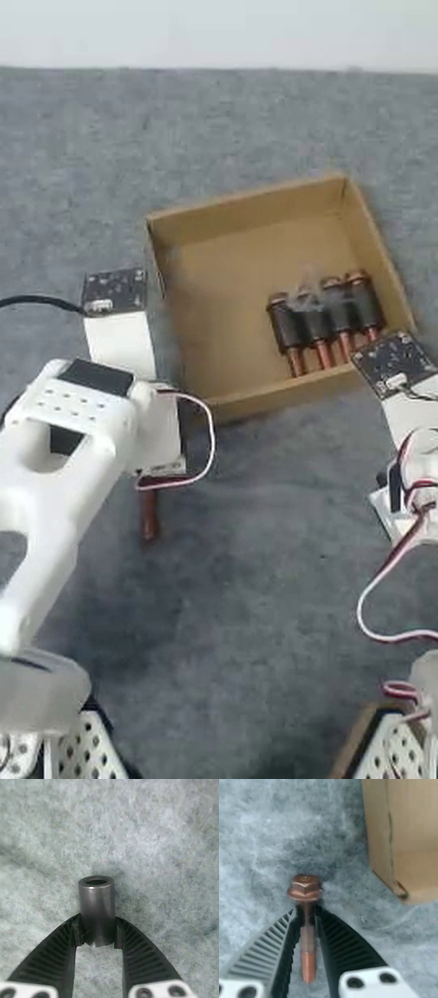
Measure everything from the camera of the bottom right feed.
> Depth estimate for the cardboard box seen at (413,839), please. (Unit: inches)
4.5 in
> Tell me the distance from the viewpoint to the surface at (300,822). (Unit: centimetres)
10.9 cm
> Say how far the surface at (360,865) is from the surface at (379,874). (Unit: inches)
0.7 in
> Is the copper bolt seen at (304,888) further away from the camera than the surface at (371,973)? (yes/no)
yes
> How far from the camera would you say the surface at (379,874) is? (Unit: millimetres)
102 mm
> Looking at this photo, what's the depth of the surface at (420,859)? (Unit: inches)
4.2 in
